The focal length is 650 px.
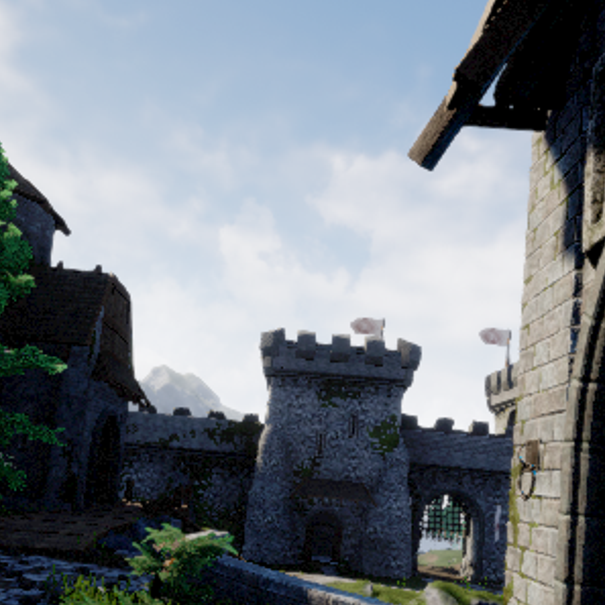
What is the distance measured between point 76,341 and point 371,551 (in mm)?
30709

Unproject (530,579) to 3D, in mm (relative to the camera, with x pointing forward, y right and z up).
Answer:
(4304, 1568, -1923)

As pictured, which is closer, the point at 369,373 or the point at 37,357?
the point at 37,357

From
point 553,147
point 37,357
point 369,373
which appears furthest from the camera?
point 369,373

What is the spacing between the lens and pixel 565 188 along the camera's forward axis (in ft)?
15.9

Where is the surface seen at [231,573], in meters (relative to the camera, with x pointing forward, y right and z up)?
(8.41, -0.98, -3.76)

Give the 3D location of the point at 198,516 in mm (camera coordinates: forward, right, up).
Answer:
(48601, -8182, -16982)

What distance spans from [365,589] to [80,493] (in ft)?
34.8

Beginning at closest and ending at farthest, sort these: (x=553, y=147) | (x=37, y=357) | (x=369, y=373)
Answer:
(x=553, y=147), (x=37, y=357), (x=369, y=373)

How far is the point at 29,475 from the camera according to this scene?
21.8 m

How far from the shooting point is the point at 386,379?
48.5 metres

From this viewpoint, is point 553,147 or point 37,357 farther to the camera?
point 37,357

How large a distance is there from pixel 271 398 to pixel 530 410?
4419 cm

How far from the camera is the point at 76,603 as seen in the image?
676 cm

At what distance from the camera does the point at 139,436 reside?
49644 mm

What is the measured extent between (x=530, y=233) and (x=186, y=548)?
520 centimetres

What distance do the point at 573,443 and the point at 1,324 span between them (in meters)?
21.4

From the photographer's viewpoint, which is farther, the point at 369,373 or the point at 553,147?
the point at 369,373

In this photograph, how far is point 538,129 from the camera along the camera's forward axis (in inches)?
215

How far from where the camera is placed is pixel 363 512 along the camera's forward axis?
46.2 m

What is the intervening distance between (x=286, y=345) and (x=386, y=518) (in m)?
14.7

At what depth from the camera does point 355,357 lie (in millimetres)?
48799

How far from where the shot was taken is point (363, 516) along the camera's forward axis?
46099 mm
